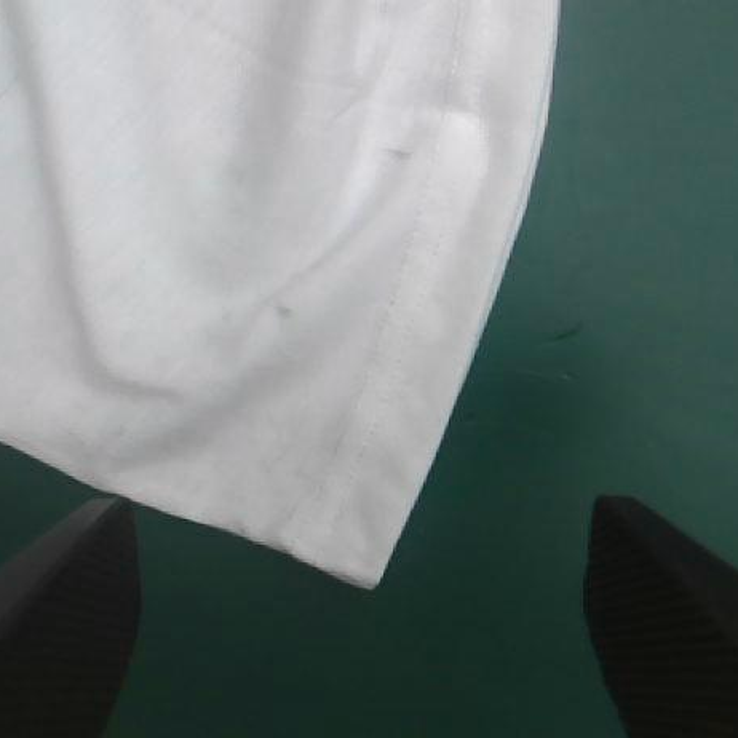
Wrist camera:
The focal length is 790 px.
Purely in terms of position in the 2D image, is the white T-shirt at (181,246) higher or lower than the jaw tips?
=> Higher
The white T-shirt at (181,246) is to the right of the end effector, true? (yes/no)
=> No
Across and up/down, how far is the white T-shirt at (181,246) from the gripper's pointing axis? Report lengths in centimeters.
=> 4.5 to the left, 2.5 up
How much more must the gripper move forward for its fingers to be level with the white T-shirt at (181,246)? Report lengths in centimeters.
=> 9.7
